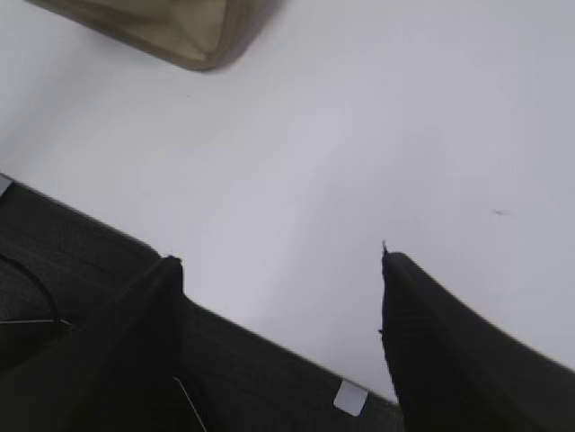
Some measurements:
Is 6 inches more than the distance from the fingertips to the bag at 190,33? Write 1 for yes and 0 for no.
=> 0
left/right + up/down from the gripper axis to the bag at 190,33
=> 3.1 inches left, then 1.7 inches up
